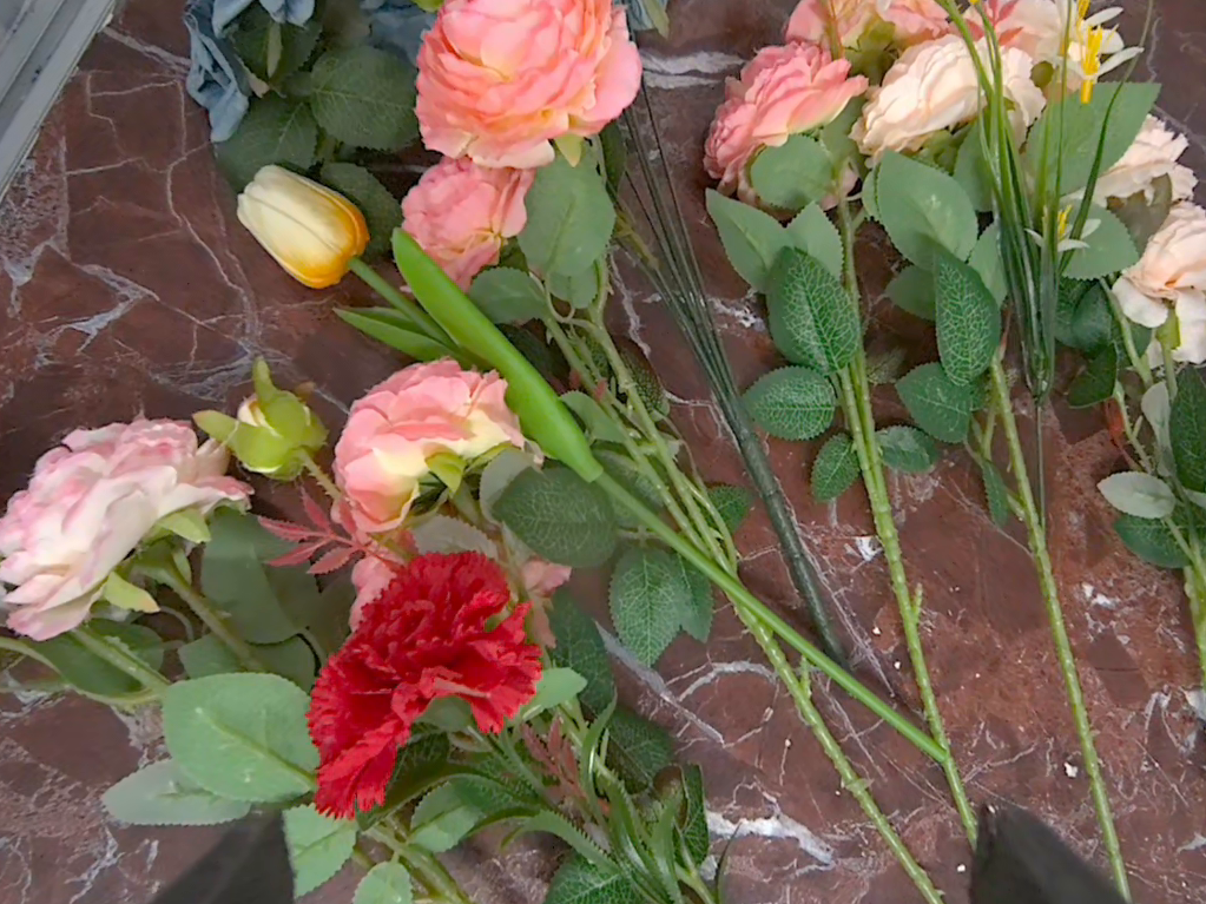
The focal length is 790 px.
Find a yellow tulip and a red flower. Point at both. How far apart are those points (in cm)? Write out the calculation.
Yellow tulip: at (303, 223), depth ≈ 28.1 cm
Red flower: at (437, 640), depth ≈ 21.0 cm
Difference in the image plane ≈ 13.6 cm
Depth difference = 28.1 - 21.0 = 7.1 cm
Total distance = √(difference in the image plane² + depth difference²) = √(13.6² + 7.1²) = 15.3 cm
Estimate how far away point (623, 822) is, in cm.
26.2
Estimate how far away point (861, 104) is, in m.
0.34
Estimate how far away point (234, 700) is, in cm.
23.0
